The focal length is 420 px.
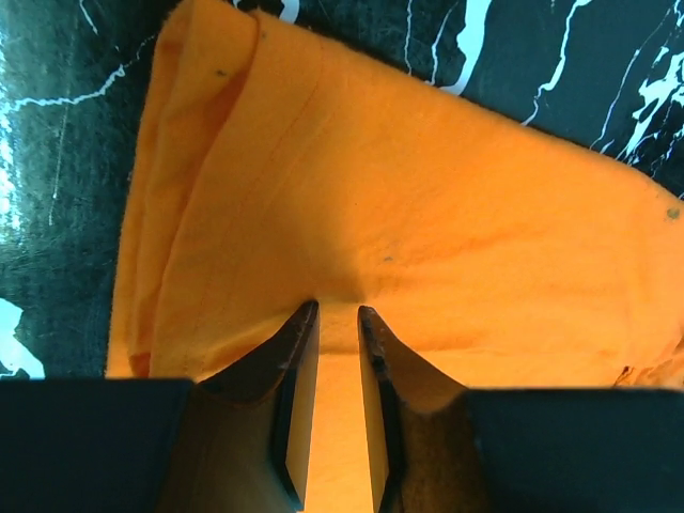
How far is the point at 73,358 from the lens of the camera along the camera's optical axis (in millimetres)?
127

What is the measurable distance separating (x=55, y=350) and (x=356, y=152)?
10.6 centimetres

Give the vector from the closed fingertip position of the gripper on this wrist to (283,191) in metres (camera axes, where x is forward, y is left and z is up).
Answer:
(-0.033, 0.015, 0.038)

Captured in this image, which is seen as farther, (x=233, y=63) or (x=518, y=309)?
(x=518, y=309)

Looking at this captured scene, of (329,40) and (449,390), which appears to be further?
(329,40)

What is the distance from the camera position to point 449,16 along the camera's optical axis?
4.23 inches

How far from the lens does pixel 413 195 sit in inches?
5.28

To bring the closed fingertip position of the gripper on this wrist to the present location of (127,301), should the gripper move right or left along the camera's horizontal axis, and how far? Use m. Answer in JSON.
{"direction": "left", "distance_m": 0.060}

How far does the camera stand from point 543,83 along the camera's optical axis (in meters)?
0.133

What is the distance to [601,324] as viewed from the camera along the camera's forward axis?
10.06 inches

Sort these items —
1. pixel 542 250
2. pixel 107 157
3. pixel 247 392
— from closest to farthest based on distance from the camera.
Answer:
1. pixel 247 392
2. pixel 107 157
3. pixel 542 250

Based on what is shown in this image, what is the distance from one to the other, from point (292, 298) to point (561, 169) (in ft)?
0.359

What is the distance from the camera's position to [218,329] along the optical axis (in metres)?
0.133

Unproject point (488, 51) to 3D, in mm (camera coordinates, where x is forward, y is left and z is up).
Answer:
(118, -42, 60)

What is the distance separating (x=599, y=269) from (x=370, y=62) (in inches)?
6.83

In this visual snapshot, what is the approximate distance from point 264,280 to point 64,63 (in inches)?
2.92

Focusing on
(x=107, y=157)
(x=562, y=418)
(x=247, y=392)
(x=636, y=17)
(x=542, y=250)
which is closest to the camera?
(x=562, y=418)

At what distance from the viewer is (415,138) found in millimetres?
121

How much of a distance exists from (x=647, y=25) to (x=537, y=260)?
9.2cm

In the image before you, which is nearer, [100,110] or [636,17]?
[100,110]

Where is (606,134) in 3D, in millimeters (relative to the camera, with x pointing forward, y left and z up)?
(159, -101, 49)

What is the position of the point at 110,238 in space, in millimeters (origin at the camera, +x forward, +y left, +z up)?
(108, 61, 6)

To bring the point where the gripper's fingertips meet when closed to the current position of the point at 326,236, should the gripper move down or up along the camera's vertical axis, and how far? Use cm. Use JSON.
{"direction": "up", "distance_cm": 2.7}

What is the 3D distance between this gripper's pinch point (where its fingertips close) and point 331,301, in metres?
0.005

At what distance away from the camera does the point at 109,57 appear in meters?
0.085

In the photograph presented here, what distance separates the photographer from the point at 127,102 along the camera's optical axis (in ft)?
0.298

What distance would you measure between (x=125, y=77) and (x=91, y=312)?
6.8cm
